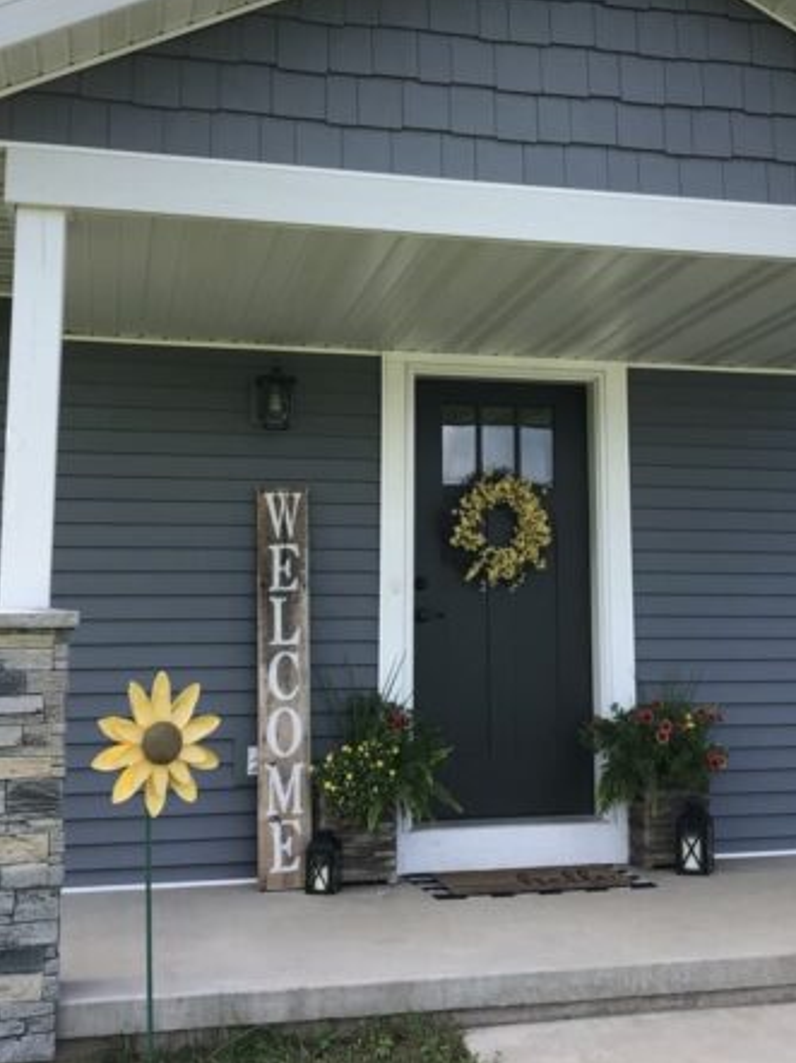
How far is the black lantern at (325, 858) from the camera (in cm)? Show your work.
Opposite edges: (323, 829), (323, 894)
Physical span ≈ 23.9 cm
Span in the image = 894 - 829 = 65 px
Focal length ≈ 1350 px
Depth = focal length * physical span / span in the image = 1350 * 23.9 / 65 = 496.4 cm
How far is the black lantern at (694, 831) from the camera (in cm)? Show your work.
Opposite edges: (693, 797), (695, 875)
Physical span ≈ 30.5 cm
Span in the image = sqrt((695 - 693)^2 + (875 - 797)^2) = 78 px
Depth = focal length * physical span / span in the image = 1350 * 30.5 / 78 = 527.9 cm
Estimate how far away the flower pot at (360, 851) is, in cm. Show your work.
Opposite edges: (337, 855), (397, 855)
Physical span ≈ 22.6 cm
Span in the image = 397 - 337 = 60 px
Depth = focal length * physical span / span in the image = 1350 * 22.6 / 60 = 508.5 cm
